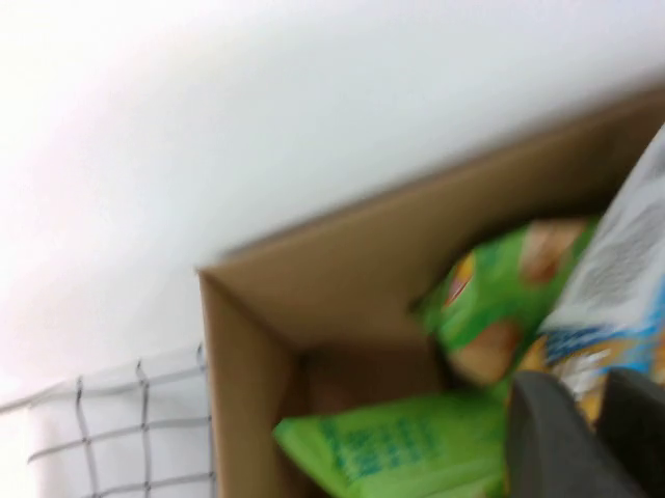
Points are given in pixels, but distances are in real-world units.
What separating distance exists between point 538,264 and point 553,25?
0.112 m

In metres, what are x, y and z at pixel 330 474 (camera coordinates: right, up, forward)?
(0.001, -0.114, 0.331)

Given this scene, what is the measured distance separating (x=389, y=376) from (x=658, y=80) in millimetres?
244

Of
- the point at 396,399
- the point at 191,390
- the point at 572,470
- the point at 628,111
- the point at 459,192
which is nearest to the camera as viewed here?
the point at 572,470

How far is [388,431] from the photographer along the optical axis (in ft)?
1.107

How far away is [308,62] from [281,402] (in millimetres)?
200

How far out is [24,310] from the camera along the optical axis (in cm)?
42.4

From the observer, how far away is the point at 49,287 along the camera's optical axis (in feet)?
1.331

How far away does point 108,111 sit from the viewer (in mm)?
289

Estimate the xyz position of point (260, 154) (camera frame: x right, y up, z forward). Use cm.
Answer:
(-3.6, 5.5, 32.8)

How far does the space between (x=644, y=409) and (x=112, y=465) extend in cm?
45.8

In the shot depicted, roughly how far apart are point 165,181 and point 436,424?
7.66 inches

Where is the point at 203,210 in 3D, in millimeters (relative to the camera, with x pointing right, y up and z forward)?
(-73, 28, 361)

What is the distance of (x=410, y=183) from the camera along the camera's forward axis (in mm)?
342

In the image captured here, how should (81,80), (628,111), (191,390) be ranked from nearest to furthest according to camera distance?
(81,80)
(628,111)
(191,390)

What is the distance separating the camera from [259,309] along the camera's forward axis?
39.2 cm

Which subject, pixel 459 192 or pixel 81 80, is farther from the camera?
pixel 459 192

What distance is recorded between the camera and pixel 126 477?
0.474 metres

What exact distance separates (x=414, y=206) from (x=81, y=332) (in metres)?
0.268

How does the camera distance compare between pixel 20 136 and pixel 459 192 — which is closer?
pixel 20 136

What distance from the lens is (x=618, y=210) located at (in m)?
0.258

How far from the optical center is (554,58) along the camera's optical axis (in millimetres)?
301
